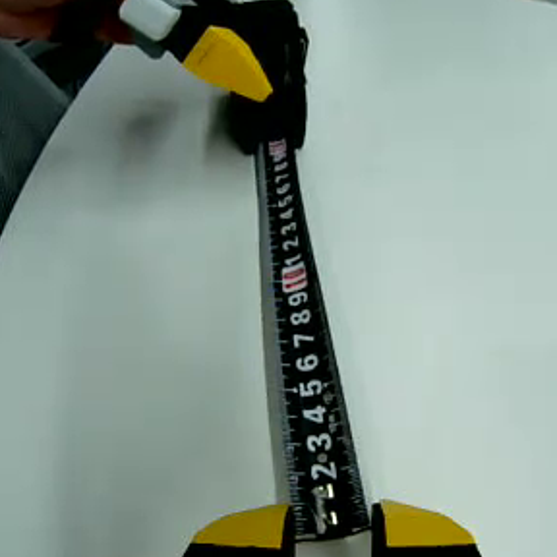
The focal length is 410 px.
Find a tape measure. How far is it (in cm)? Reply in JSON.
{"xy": [304, 387], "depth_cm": 14.8}
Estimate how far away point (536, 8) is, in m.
0.427
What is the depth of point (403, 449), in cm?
14.2
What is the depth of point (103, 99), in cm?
30.7
